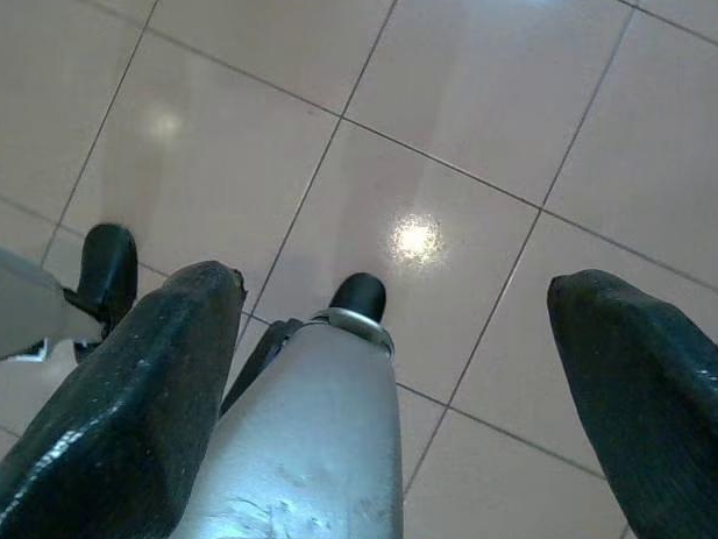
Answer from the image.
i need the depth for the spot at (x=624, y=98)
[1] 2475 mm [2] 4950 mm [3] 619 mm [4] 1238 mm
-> [3]
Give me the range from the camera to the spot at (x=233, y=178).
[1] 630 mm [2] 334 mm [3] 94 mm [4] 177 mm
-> [1]
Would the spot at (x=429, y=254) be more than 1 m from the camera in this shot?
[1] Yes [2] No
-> [2]
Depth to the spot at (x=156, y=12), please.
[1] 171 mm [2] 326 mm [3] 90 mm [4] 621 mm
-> [4]
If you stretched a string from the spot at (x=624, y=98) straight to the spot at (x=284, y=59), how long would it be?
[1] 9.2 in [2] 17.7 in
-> [2]
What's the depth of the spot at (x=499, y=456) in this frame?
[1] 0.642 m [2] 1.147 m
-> [1]
